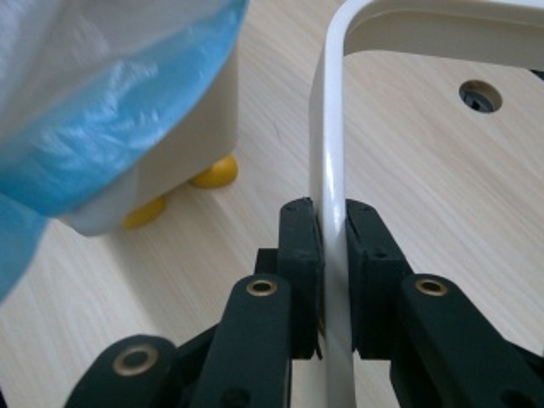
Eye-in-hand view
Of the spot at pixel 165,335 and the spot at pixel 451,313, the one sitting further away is the spot at pixel 165,335.
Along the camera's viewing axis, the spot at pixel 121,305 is two hundred ninety-eight millimetres out.
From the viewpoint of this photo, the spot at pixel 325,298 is eighty-six millimetres away.
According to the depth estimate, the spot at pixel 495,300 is three hundred five millimetres from the camera.
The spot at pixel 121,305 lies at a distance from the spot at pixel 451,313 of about two hundred eighty-six millimetres.
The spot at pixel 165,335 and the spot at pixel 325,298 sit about two hundred thirty-seven millimetres from each other.
